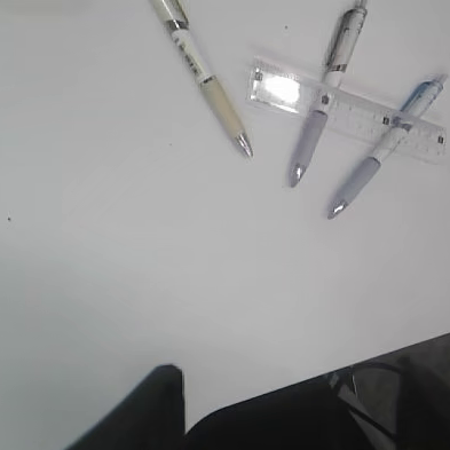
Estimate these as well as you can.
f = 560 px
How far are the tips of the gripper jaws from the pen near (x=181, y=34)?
29.4 cm

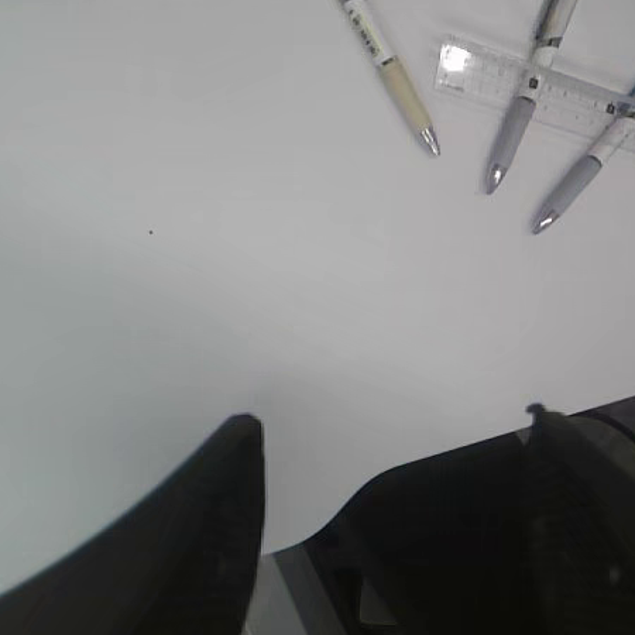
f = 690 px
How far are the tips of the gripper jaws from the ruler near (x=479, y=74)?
29.7 cm

